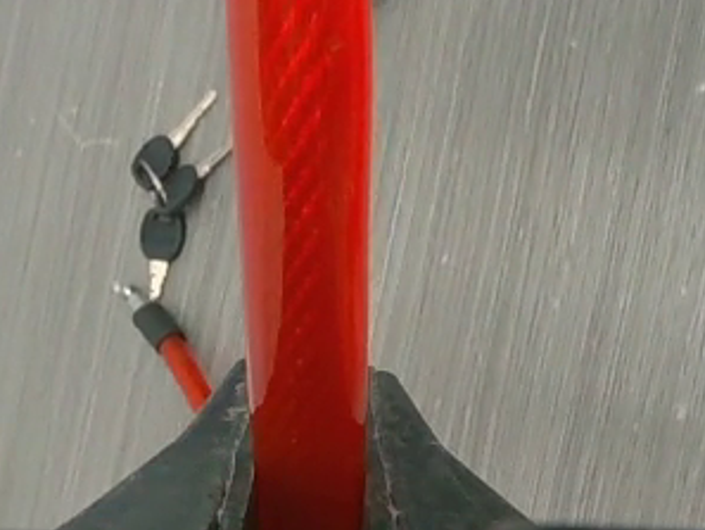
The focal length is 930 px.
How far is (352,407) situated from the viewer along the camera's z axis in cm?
9.5

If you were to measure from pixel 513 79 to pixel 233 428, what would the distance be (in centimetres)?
31.5

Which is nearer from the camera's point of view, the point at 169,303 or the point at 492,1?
the point at 492,1

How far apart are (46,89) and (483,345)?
0.32 metres

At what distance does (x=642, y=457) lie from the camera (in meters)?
0.35

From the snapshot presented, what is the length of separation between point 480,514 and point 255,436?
0.094 feet

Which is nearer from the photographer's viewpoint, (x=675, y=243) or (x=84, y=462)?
(x=675, y=243)

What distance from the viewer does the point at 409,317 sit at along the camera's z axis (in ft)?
1.34

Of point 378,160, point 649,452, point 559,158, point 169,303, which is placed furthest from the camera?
point 169,303

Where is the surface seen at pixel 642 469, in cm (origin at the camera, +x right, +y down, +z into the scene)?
(10.8, 7.6, 35.0)

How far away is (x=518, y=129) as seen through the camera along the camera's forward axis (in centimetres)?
39.4

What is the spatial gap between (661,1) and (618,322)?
0.417 ft

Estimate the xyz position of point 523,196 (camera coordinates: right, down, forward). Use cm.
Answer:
(7.1, -2.8, 38.8)

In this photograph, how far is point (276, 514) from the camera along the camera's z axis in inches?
3.97

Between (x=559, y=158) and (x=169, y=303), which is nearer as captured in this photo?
(x=559, y=158)

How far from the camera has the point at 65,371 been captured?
51.2 centimetres

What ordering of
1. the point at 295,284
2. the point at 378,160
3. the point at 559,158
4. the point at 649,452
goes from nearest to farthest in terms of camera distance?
the point at 295,284 → the point at 649,452 → the point at 559,158 → the point at 378,160

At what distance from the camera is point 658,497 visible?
0.35m

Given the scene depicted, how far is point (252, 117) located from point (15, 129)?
1.708 ft

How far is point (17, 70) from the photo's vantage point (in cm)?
56.5

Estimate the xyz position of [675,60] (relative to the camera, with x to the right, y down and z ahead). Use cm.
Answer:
(12.5, -7.9, 36.4)

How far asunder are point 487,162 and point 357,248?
1.047ft

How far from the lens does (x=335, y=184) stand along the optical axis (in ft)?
0.27
